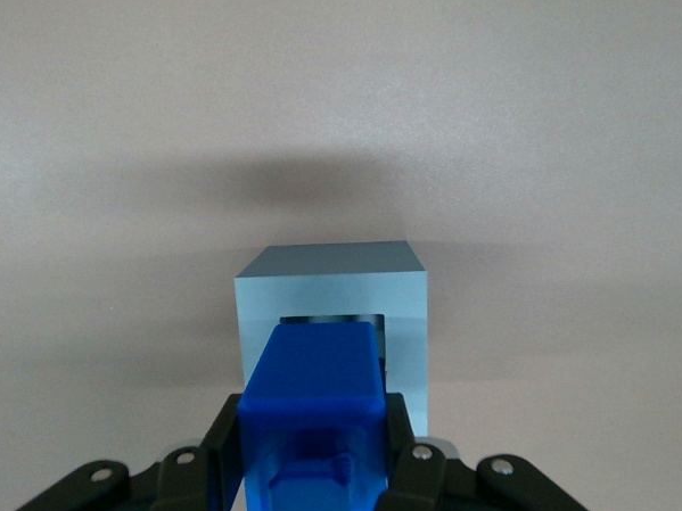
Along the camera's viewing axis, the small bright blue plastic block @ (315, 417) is 13.2 centimetres out.
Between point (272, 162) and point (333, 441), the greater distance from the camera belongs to point (272, 162).
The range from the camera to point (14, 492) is 32.5 centimetres.
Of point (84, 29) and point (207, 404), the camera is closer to point (84, 29).
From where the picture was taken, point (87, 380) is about 30.6 centimetres away.
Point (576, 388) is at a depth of 29.7 centimetres.
